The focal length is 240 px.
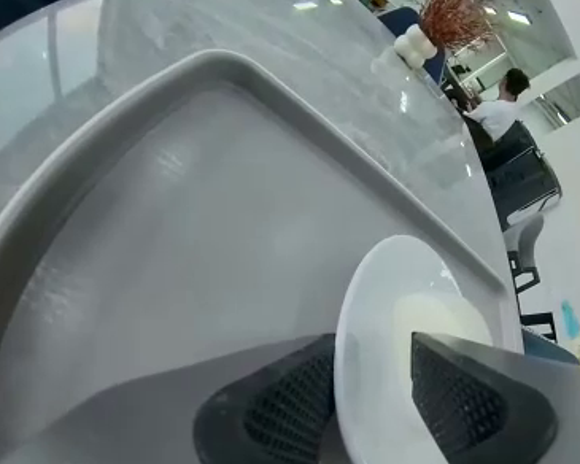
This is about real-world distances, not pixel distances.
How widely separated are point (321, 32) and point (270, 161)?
0.252 m

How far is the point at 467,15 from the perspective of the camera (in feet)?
0.931

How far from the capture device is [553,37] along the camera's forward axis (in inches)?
51.80

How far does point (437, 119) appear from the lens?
15.43 inches

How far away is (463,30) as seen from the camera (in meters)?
0.309

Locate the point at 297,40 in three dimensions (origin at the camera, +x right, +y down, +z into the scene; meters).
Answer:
(-0.006, -0.203, 0.220)

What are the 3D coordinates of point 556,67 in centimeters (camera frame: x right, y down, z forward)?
(321.8, -219.6, 138.6)

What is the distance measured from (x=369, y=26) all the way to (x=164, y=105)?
536 mm

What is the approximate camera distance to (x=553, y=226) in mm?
1673

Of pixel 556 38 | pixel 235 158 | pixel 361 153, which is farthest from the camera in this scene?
pixel 556 38

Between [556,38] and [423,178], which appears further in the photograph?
[556,38]

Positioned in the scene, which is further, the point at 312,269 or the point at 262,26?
the point at 262,26

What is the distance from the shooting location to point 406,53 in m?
0.422

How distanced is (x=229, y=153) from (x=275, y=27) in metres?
0.187

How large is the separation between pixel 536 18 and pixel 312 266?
15.031ft

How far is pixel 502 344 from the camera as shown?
0.617 feet

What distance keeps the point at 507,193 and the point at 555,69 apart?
1.959 metres

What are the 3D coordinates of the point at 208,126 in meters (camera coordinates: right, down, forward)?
(-0.043, -0.052, 0.121)

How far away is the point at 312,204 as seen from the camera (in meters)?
0.138

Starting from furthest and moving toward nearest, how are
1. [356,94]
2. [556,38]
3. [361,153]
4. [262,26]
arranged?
[556,38] > [356,94] > [262,26] > [361,153]

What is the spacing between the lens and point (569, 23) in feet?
3.060

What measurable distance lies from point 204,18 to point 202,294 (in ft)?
0.687

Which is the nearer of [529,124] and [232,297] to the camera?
[232,297]
